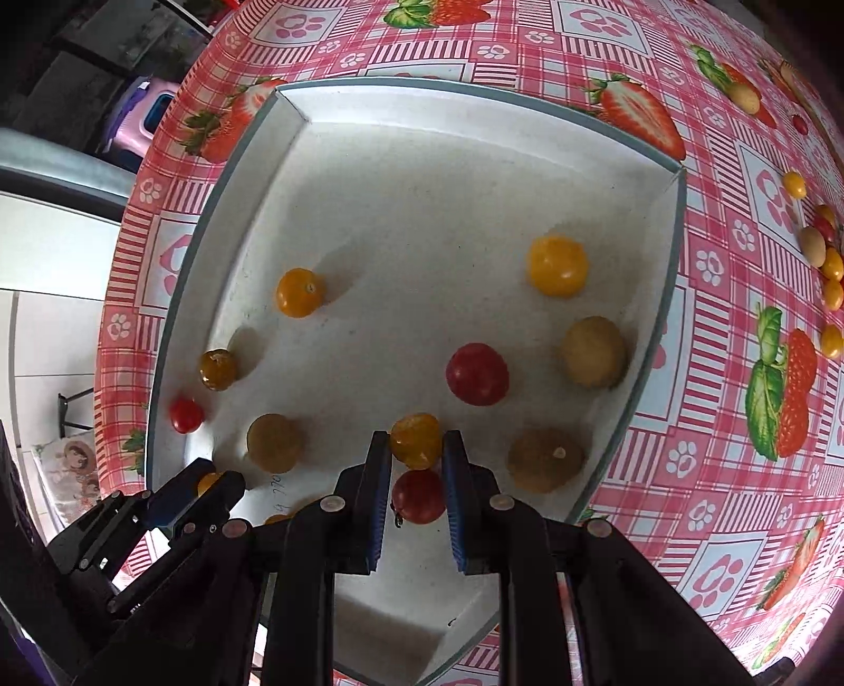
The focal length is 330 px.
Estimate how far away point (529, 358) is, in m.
0.125
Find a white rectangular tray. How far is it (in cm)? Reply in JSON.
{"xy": [411, 191], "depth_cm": 13.8}
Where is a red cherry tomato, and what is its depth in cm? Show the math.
Location: (476, 372)
Opposite edges: (455, 353), (501, 399)
Size in the image = √((501 − 455)² + (399 − 353)²) = 65 px
Physical size ≈ 2.4 cm
Distance from the camera = focal length × physical size ÷ size in the image = 330 × 2.4 ÷ 65 = 12.2 cm
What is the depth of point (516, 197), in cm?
12.6
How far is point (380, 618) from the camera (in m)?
0.143
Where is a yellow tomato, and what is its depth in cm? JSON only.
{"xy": [558, 263], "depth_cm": 10.3}
